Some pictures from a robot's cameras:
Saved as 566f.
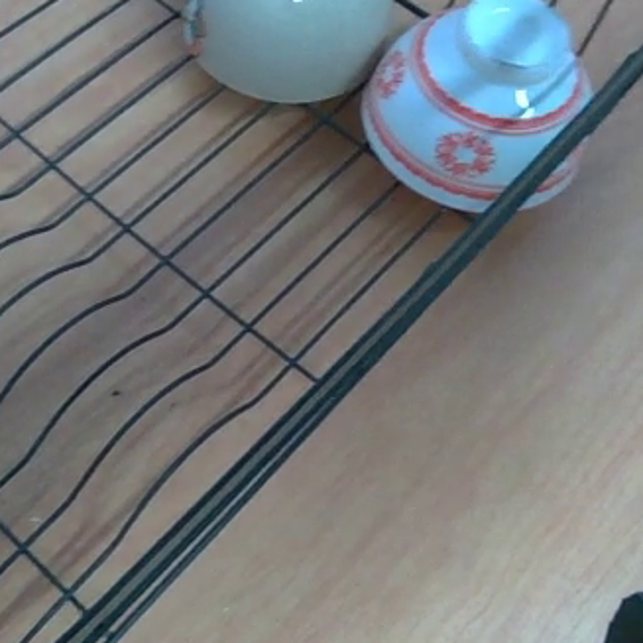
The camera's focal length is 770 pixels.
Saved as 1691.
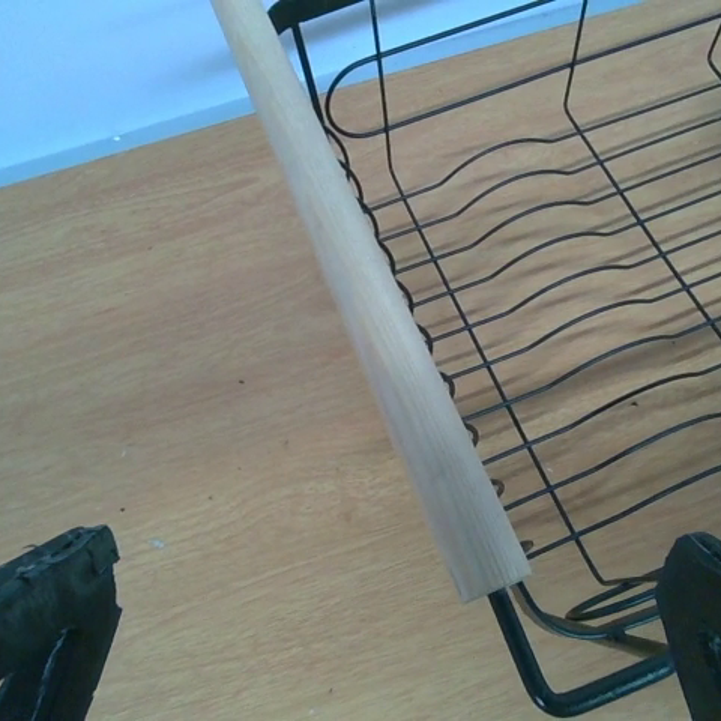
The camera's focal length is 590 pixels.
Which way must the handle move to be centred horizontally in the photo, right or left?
left
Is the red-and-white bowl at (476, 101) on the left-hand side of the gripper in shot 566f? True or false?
false
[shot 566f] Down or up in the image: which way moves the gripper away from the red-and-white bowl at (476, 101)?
down
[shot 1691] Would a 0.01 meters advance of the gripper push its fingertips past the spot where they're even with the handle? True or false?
false
